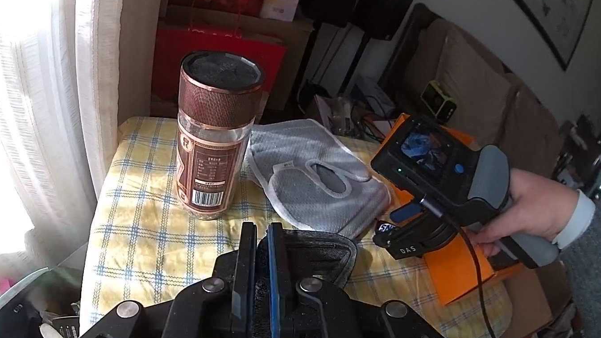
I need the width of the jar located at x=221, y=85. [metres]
0.057

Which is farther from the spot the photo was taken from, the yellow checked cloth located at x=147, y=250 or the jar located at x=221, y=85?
yellow checked cloth

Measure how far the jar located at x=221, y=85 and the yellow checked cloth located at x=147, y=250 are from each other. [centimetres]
17.0

